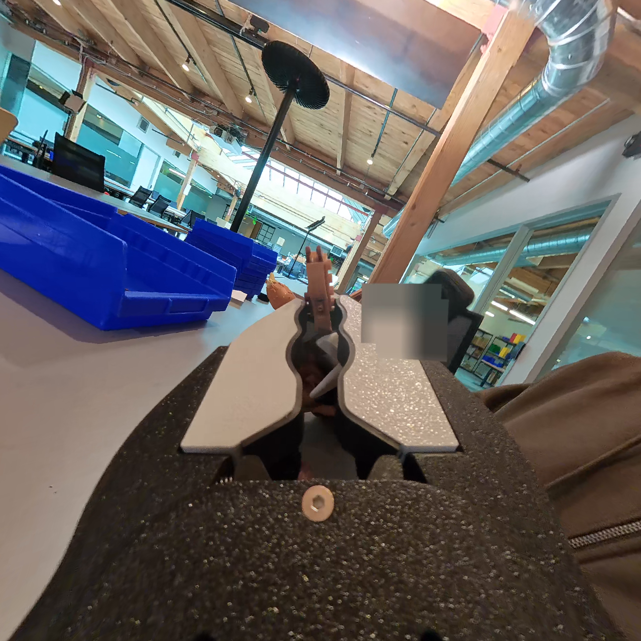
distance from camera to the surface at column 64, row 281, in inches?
~11.5 inches
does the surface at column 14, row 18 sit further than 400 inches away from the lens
nope
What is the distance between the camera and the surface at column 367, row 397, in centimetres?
~7.5 centimetres
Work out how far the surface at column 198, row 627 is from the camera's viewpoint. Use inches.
~1.5 inches
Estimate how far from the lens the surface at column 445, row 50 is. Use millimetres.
~1845 millimetres
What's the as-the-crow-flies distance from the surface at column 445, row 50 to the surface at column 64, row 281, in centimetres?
~264.2 centimetres
